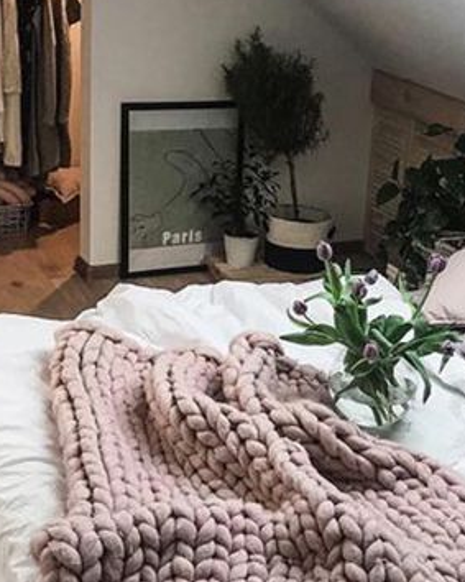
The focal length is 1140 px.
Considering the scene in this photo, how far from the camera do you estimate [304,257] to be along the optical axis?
4.80m

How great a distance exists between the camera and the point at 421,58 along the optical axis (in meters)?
4.37

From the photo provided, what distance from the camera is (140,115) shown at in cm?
477

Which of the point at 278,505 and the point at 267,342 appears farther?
the point at 267,342

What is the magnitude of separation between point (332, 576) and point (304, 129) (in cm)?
316

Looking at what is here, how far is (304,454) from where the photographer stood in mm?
2051

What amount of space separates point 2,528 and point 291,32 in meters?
3.31

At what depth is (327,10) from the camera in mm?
4787

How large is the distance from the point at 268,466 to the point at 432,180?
2311 mm

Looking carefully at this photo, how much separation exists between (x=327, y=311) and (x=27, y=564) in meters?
1.39

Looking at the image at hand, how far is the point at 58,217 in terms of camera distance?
225 inches

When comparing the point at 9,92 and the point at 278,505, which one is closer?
the point at 278,505

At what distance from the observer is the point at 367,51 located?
196 inches

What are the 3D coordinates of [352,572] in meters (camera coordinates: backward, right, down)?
(-1.81, 0.19, 0.45)

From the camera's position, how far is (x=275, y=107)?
4654mm

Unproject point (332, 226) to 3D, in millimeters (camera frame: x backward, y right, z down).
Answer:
(-5013, 443, -287)

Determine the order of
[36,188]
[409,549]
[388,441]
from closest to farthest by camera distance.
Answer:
[409,549], [388,441], [36,188]

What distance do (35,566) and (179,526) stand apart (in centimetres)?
25

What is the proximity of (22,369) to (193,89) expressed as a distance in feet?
8.35

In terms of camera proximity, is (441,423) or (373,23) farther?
(373,23)

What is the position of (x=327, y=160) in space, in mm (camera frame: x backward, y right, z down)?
(-5147, 433, -591)

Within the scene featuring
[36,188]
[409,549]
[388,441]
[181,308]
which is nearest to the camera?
[409,549]

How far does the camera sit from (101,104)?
15.5 ft
